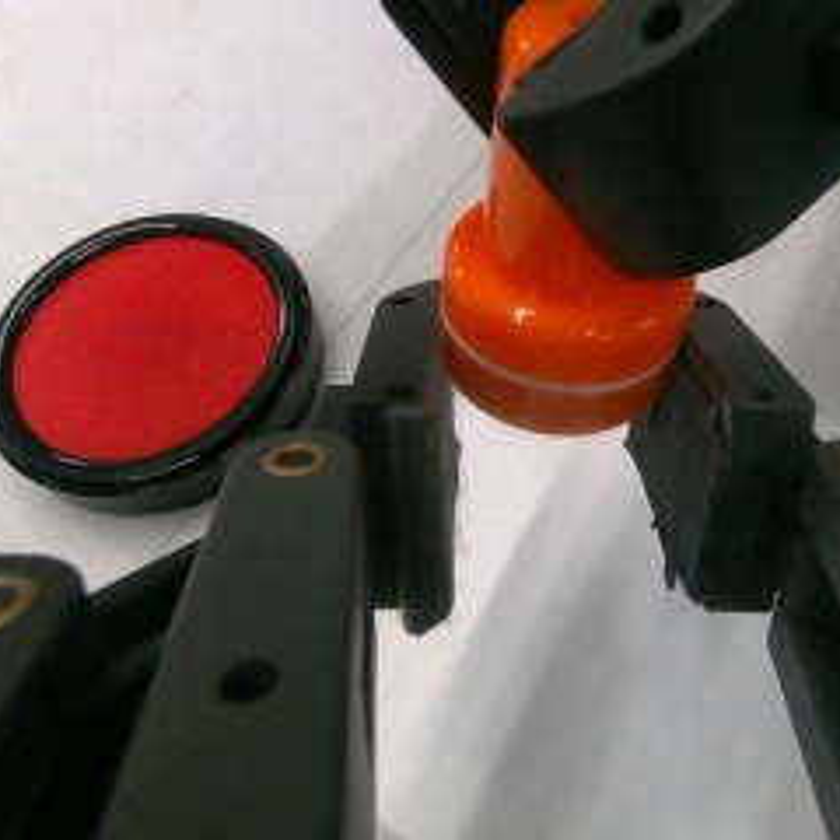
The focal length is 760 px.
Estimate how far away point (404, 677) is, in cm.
13.5
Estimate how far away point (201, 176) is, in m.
0.20
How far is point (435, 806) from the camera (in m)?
0.12
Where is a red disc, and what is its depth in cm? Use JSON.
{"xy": [145, 348], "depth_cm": 15.7}
